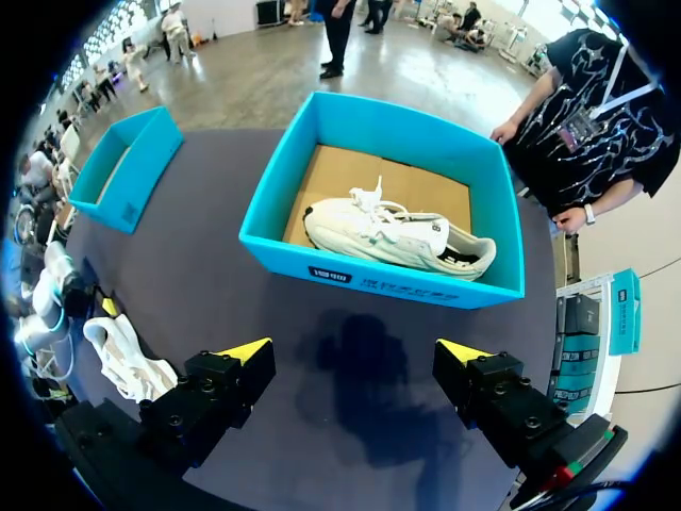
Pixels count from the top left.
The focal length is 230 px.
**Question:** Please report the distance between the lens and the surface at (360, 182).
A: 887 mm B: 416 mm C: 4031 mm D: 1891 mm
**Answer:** B

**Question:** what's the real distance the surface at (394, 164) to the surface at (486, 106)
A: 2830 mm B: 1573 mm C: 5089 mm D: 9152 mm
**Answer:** A

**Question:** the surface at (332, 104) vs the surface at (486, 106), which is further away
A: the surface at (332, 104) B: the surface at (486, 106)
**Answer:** B

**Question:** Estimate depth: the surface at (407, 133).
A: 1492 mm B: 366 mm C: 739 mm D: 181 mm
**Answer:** B

